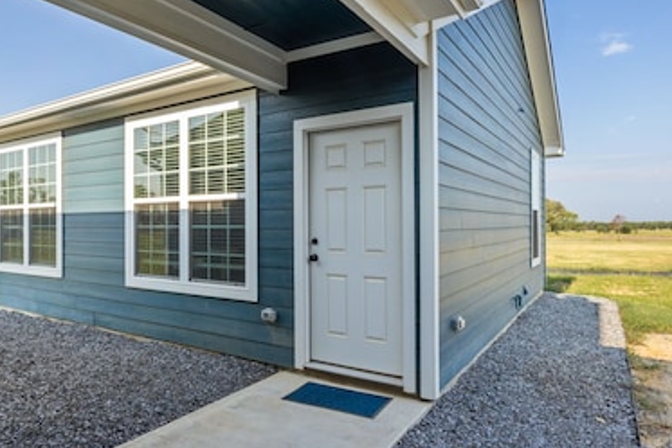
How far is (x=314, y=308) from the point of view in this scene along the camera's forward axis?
393cm

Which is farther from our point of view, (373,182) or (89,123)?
(89,123)

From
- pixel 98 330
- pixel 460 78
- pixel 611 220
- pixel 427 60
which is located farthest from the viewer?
pixel 611 220

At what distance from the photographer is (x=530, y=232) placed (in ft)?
25.7

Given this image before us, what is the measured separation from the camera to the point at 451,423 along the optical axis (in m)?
3.07

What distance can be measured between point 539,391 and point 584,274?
10662 mm

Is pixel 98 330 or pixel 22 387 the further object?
pixel 98 330

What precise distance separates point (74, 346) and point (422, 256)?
148 inches

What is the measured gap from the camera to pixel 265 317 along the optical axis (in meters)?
4.06

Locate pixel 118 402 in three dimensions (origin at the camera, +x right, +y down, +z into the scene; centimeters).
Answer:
(-160, 130, 324)

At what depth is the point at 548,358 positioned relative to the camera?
4.67 meters

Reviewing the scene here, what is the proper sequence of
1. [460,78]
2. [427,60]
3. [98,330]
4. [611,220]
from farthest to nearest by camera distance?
[611,220] > [98,330] > [460,78] > [427,60]

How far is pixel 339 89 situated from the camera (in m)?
3.76

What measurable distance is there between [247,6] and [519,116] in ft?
16.5

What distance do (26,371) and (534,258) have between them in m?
7.62

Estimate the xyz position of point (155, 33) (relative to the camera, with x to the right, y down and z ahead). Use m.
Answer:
(-1.14, -1.20, 2.78)

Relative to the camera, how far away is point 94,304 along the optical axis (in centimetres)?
547

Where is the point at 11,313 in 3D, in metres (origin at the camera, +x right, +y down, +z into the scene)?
(-4.63, 1.28, 6.21)

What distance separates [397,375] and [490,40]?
3.74 metres

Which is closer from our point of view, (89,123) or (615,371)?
(615,371)

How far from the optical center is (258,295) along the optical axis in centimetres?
418

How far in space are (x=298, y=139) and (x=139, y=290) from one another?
8.64 feet

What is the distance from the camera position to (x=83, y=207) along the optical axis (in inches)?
220
